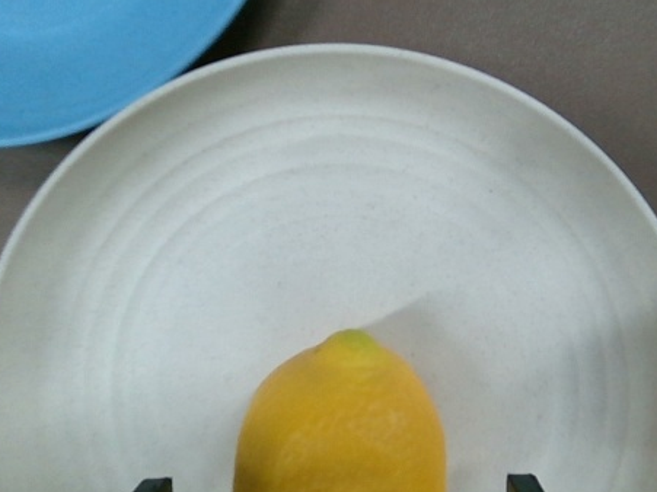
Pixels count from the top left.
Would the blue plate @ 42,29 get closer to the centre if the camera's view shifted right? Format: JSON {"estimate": "no"}
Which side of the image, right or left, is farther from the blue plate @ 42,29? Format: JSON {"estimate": "right"}
